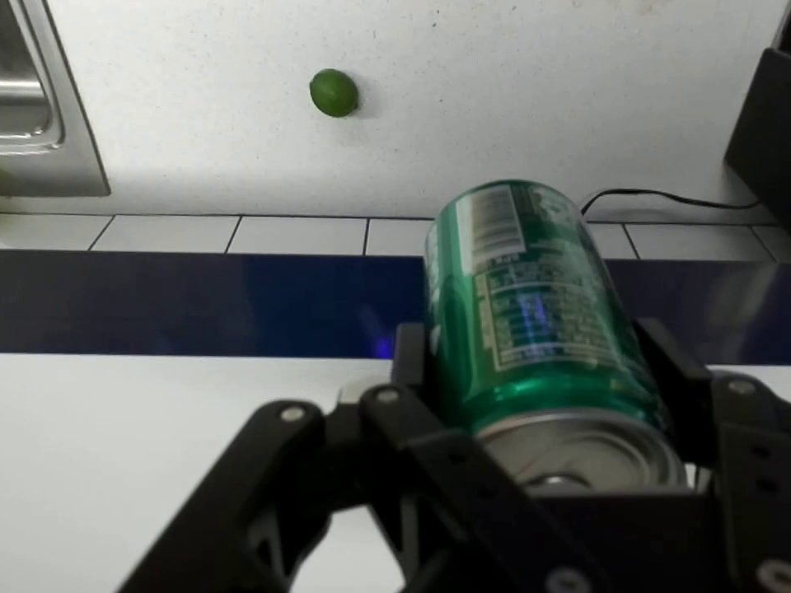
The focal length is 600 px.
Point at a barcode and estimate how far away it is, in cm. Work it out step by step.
Pixel: (495, 233)
Opposite edges: (470, 231), (518, 219)
Size in the image = sqrt((518 - 470)^2 + (231 - 219)^2) = 49 px
Physical size: about 1.4 cm
Depth = focal length * physical size / size in the image = 600 * 1.4 / 49 = 17.1 cm
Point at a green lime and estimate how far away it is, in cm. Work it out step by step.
Pixel: (334, 89)
Opposite edges: (311, 93), (358, 93)
Size in the image = 358 - 311 = 47 px
Physical size: about 6.2 cm
Depth = focal length * physical size / size in the image = 600 * 6.2 / 47 = 79.1 cm
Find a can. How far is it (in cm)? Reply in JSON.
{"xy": [546, 385], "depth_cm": 12.4}
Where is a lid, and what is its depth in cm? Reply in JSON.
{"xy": [572, 450], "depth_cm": 12.4}
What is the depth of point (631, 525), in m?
0.087
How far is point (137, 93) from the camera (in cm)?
83.4
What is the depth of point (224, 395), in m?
0.251
